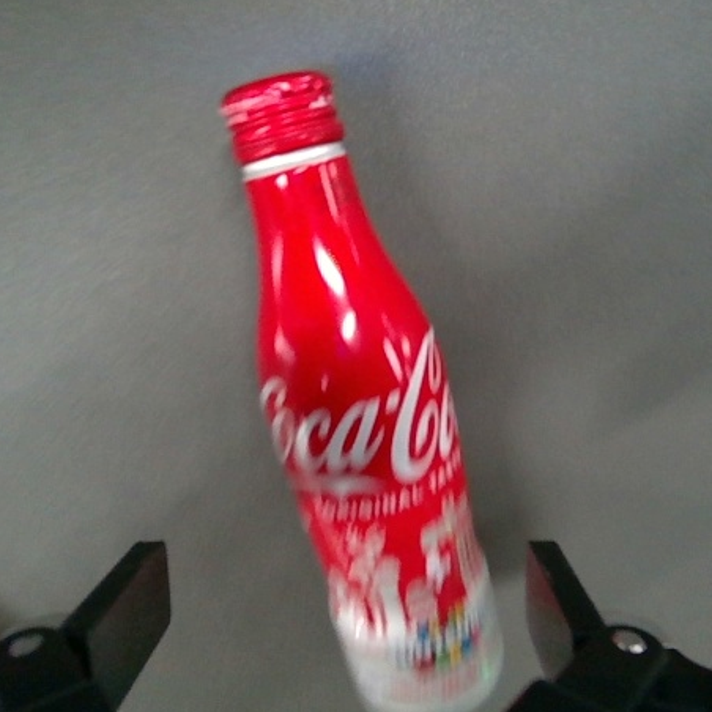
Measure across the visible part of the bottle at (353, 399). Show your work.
Actual size ~ 4.8 cm
Endpoints: (266, 420), (446, 378)
Size in the image = sqrt((446 - 266)**2 + (420 - 378)**2) = 185 px
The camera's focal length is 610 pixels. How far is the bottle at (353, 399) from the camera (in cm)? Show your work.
Depth = focal length * actual size / size in the image = 610 * 4.8 / 185 = 15.8 cm
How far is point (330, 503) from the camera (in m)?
0.16
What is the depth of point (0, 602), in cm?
21.1
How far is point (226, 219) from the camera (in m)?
0.18
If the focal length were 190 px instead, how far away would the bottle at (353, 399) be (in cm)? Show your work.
Depth = focal length * actual size / size in the image = 190 * 4.8 / 185 = 4.9 cm
